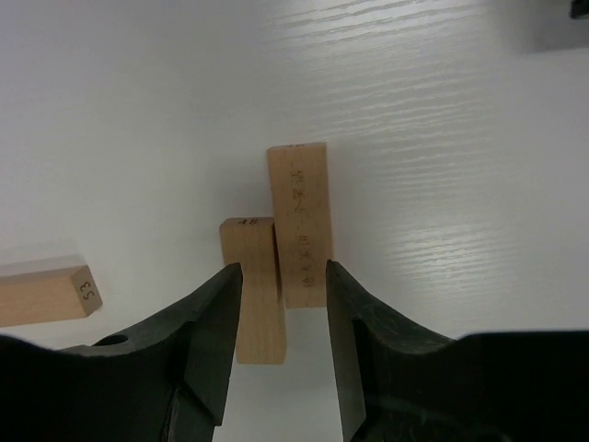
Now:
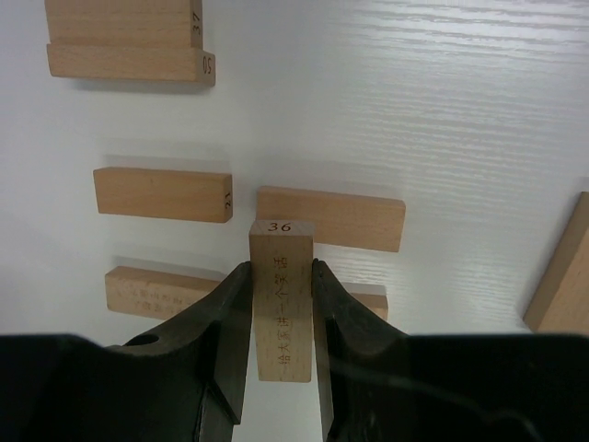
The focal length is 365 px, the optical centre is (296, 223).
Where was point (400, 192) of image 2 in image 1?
[81, 260]
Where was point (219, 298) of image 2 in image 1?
on the gripper
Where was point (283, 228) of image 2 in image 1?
moved
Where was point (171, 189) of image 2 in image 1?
out of view
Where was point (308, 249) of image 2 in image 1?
moved
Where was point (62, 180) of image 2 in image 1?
out of view
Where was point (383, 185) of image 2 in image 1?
[64, 257]
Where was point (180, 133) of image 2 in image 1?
out of view
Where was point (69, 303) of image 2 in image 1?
out of view
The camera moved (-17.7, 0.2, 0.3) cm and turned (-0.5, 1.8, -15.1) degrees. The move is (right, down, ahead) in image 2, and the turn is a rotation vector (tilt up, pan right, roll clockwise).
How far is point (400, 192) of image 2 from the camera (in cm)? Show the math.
Match in image 1: (81, 260)
Lens distortion: small
With the camera's turn undone = (81, 260) rotated by (0.5, -1.8, 15.1) degrees = (64, 198)
Shift in x = 64 - 400 = -336 px
Pixels from centre = 64 - 296 = -232 px
Depth = (focal length * move right - pixels from centre * move ahead) / shift = (365 * (-17.7) - (-232) * 0.3) / (-336) = (-6460.5 - (-69.6)) / (-336) = -6390.9 / (-336) = 19.0 cm
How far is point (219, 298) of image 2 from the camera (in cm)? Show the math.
Match in image 1: it moves with the camera, so can't triangulate
Estimated depth ≈ 10.2 cm
